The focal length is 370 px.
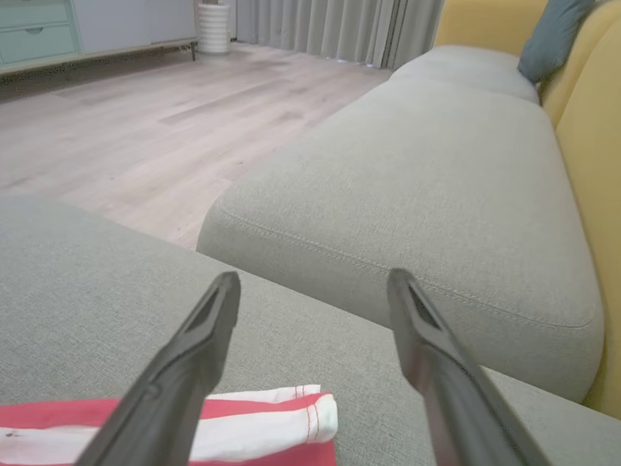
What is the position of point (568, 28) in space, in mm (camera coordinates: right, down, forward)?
(875, -694, 1255)

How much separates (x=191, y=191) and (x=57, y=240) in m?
0.877

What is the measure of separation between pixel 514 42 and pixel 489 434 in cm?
264.0

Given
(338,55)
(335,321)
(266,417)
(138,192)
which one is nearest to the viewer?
(266,417)

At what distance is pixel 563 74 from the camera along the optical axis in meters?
1.259

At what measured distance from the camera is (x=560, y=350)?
405 mm

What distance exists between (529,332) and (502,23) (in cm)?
235.2

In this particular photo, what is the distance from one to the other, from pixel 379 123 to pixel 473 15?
1.956 metres

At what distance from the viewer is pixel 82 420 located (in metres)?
0.204

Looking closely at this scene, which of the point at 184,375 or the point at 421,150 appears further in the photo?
the point at 421,150

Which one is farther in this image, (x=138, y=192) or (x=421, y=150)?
(x=138, y=192)

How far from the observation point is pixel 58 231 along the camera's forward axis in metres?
0.406

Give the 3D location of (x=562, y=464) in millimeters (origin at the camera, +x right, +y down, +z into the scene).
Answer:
(166, 152, 228)

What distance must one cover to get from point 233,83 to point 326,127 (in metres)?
1.909

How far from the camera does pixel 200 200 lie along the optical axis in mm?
1196

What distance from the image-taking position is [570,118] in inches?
38.71

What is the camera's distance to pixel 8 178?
4.005 ft

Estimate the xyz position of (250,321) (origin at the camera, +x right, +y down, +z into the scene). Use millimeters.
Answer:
(-51, 76, 309)

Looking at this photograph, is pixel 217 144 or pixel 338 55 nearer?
pixel 217 144

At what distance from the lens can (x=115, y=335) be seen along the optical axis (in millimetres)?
279

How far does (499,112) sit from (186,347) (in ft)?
3.638

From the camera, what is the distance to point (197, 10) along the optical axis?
2.928m

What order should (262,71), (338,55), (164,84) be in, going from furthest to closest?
(338,55), (262,71), (164,84)
